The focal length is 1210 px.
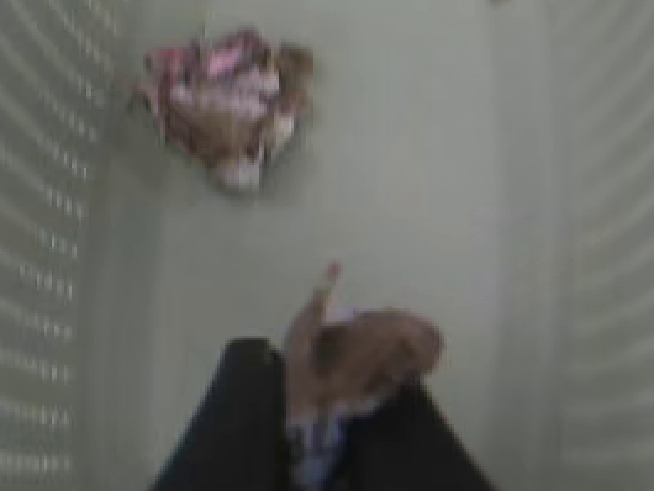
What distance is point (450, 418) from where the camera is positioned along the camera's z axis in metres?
0.320

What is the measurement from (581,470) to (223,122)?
124 mm

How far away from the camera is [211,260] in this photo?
331 mm

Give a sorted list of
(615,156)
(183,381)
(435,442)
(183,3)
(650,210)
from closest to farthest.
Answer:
(435,442) → (650,210) → (615,156) → (183,381) → (183,3)

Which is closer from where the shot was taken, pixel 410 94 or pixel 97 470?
pixel 97 470

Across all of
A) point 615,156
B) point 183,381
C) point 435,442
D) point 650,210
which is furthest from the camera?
point 183,381

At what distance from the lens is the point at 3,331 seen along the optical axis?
0.274m

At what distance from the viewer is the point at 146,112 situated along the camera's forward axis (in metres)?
0.338

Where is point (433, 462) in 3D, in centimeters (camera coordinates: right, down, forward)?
(0.8, 1.6, 9.4)

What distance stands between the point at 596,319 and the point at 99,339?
127mm

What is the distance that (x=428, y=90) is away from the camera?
1.121 ft

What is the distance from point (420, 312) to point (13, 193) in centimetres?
11.2

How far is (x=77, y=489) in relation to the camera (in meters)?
0.303

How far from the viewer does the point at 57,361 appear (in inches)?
11.91

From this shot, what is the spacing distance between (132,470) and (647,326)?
13.5cm

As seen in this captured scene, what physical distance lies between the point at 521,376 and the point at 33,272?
127 millimetres

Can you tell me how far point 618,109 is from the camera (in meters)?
0.298

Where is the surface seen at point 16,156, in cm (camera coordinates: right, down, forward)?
(-7.2, -2.1, 28.1)

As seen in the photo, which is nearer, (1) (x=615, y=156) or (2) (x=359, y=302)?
(1) (x=615, y=156)

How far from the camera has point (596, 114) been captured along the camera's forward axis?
313 mm

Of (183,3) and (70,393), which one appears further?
(183,3)

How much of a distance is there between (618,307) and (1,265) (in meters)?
0.142

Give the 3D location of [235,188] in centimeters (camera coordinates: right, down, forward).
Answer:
(-2.5, -1.6, 33.5)
